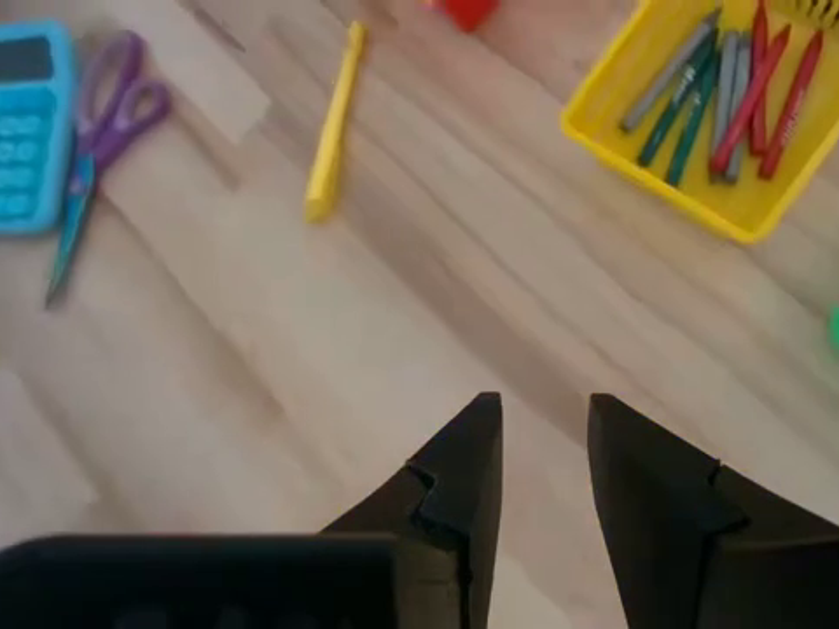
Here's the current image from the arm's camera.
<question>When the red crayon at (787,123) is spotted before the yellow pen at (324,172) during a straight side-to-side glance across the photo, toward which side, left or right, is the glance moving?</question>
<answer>Left</answer>
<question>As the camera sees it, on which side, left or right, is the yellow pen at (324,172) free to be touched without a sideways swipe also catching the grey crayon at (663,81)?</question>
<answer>Left</answer>
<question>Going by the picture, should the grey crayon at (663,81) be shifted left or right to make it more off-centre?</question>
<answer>Right</answer>
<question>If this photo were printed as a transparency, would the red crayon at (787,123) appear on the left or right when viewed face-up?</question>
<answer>Right</answer>
